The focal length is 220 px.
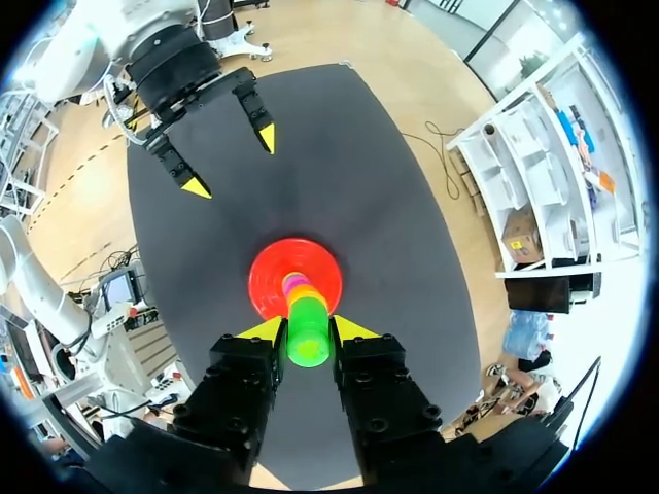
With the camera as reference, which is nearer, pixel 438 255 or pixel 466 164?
pixel 438 255

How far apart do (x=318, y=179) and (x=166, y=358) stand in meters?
0.68

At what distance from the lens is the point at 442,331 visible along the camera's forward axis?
0.43m

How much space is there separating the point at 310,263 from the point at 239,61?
5.830ft

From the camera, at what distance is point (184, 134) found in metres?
0.40

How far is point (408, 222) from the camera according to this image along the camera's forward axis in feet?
1.47

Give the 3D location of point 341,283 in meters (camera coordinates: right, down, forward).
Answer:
(0.045, 0.079, 0.391)

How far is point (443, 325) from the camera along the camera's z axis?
17.05 inches

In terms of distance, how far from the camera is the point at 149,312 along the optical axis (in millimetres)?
767

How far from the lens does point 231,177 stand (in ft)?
1.33

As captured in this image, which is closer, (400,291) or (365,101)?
(400,291)

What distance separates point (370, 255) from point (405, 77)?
1897 millimetres

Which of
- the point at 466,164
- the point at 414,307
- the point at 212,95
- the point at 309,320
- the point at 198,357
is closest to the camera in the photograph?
the point at 309,320

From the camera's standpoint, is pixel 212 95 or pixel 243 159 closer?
pixel 212 95

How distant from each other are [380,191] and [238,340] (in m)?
0.43

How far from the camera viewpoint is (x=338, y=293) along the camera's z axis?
38.8 centimetres

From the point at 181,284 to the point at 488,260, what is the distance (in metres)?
1.84

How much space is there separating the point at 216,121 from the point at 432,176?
4.519ft

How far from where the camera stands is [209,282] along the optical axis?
1.239 feet

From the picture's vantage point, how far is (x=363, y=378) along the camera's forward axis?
68mm

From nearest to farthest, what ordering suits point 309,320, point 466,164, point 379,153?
point 309,320
point 379,153
point 466,164

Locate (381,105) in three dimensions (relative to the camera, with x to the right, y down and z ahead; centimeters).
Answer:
(17.0, -35.6, 47.5)

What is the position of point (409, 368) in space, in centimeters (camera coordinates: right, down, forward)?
(21.6, 30.0, 41.1)
